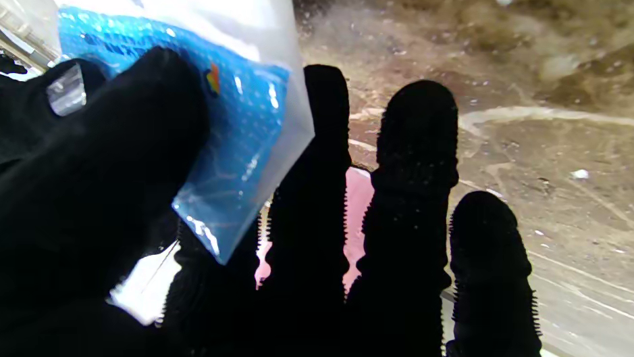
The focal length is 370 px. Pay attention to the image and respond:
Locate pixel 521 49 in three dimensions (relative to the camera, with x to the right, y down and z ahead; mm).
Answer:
(43, -27, 81)

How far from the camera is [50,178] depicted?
5.6 cm

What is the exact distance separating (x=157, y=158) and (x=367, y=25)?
67 mm

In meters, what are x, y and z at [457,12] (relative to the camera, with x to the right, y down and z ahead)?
(0.030, -0.035, 0.081)

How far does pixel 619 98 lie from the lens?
80 millimetres

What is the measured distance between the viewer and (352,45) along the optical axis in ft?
0.377

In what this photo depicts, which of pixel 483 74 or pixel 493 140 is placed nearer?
pixel 483 74

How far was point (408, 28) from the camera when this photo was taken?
0.309ft

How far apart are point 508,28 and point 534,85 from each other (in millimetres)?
18

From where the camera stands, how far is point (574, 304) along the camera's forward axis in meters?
0.238

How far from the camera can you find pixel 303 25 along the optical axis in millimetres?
119

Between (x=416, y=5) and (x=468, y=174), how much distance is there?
8.5cm

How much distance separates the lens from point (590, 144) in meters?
0.098

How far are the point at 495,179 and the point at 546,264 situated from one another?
85 millimetres

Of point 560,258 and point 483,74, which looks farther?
point 560,258

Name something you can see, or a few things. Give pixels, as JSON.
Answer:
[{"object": "packet", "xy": [235, 147]}]

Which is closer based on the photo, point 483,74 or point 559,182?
point 483,74

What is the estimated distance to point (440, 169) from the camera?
9.1 cm
